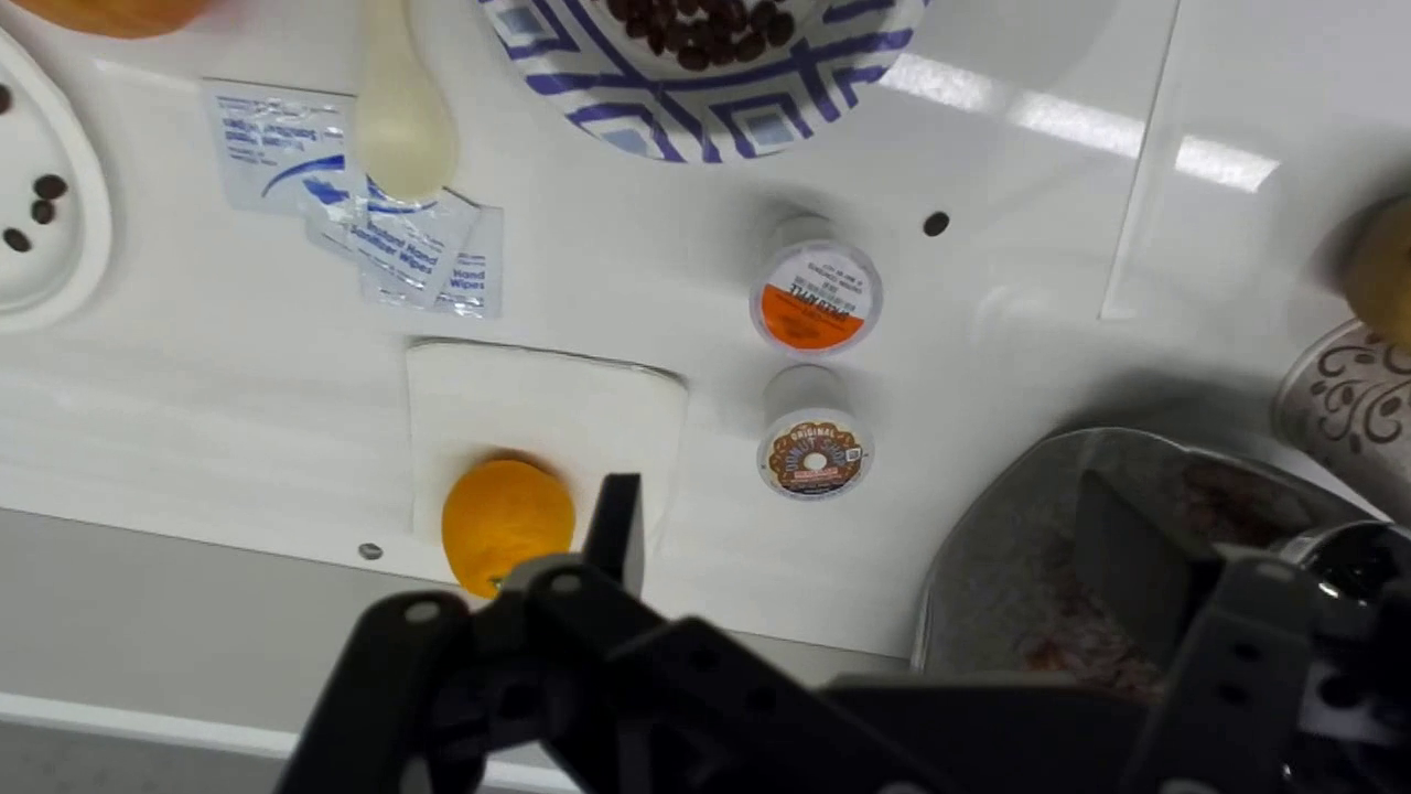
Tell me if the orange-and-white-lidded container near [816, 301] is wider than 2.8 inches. no
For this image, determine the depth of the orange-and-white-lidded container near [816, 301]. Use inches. 11.9 inches
